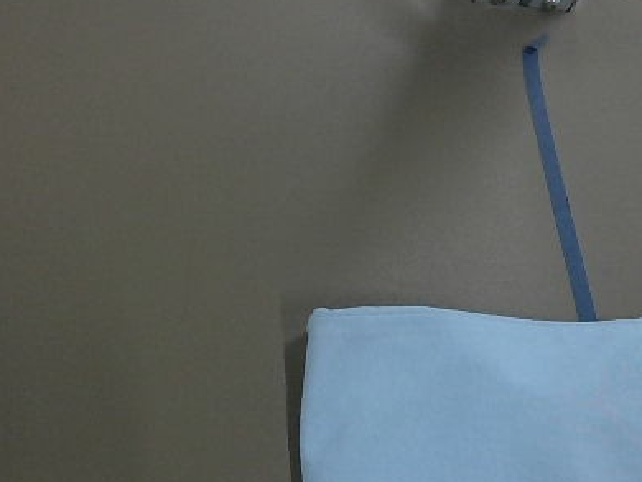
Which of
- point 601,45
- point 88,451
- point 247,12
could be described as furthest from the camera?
point 601,45

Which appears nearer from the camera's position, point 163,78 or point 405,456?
point 405,456

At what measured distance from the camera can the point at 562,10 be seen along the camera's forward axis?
1.555 feet

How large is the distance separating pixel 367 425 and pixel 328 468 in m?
0.026

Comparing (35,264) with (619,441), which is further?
(619,441)

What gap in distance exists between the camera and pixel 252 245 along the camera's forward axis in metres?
0.355

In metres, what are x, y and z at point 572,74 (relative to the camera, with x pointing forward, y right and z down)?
(0.456, 0.145, -0.096)

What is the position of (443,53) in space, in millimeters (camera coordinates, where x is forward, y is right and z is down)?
(441, 69, -105)

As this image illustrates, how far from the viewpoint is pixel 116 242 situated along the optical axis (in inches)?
13.35

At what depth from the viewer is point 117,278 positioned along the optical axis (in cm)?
33.1

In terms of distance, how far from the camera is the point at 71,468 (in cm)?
28.9

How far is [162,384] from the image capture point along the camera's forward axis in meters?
0.313

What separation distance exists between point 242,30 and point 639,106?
0.762 feet

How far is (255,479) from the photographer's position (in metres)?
0.303

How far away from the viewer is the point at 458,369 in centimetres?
34.8

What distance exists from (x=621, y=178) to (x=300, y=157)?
178 mm

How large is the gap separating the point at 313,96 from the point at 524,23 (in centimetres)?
14.8

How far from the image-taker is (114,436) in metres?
0.298

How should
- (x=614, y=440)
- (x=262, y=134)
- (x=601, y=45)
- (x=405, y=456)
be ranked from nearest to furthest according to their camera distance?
(x=405, y=456) < (x=614, y=440) < (x=262, y=134) < (x=601, y=45)

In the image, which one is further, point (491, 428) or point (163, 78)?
point (163, 78)

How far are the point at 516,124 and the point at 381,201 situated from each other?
0.099 metres

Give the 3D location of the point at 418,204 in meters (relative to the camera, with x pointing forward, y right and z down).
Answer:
(0.388, 0.049, -0.018)

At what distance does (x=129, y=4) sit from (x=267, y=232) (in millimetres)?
150
